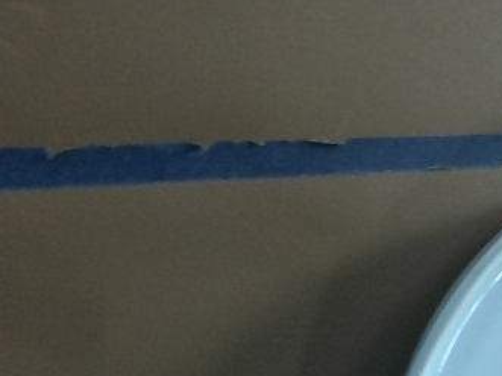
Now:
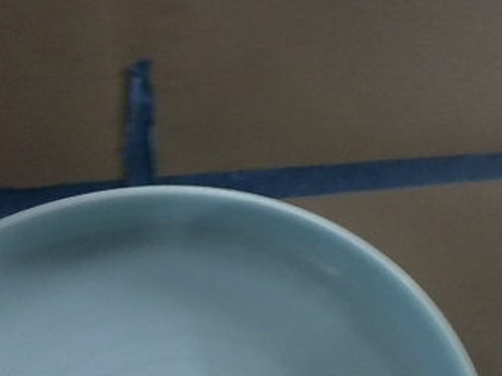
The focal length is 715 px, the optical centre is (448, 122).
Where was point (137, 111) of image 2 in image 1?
out of view
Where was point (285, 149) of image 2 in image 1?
out of view
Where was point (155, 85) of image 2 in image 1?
out of view
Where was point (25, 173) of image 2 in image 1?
out of view
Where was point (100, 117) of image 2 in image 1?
out of view
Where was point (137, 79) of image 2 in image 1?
out of view
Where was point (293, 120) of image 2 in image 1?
out of view
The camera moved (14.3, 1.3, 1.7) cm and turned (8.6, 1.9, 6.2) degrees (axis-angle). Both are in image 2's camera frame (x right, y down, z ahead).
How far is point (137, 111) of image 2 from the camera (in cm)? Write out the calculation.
Match in image 1: out of view, so can't triangulate
Estimated depth: about 20.2 cm
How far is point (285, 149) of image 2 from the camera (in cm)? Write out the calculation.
Match in image 1: out of view, so can't triangulate
Estimated depth: about 21.7 cm
